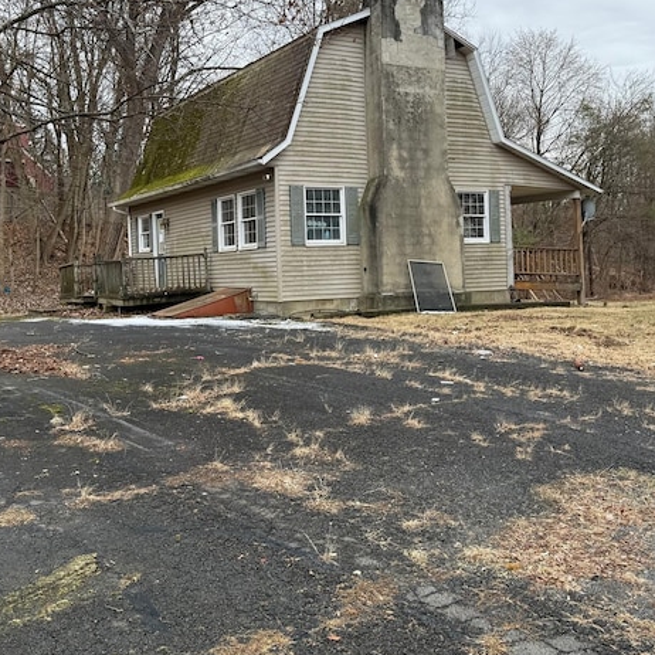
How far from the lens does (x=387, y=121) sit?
15499mm

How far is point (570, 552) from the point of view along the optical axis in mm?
3174

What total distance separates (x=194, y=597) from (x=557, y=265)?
704 inches

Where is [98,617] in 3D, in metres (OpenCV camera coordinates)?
(-0.83, 1.05, 2.71)

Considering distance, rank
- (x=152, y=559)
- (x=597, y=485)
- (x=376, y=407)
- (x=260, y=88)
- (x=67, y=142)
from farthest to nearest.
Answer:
(x=67, y=142), (x=260, y=88), (x=376, y=407), (x=597, y=485), (x=152, y=559)

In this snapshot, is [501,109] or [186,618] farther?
[501,109]

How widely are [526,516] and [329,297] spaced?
1224cm

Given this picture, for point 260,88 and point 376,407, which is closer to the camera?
point 376,407

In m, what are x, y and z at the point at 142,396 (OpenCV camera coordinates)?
(-1.71, 0.63, 6.73)

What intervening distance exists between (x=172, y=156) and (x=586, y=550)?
18.3 meters

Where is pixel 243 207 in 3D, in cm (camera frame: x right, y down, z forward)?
(-193, -275, 1624)

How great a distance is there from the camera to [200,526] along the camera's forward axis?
3560mm

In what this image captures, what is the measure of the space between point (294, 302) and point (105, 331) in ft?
13.4

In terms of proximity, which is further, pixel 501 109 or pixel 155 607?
pixel 501 109

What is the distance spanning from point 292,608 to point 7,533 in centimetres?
162

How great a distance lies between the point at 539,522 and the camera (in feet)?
11.5

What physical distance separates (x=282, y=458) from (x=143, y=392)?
2.72m

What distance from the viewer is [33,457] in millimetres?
4830

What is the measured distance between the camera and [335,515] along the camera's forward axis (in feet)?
12.0

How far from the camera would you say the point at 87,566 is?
3149 millimetres

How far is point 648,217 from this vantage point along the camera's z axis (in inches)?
1231

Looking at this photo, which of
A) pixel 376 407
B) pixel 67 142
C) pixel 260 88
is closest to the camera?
pixel 376 407

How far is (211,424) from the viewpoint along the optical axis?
5.59 meters
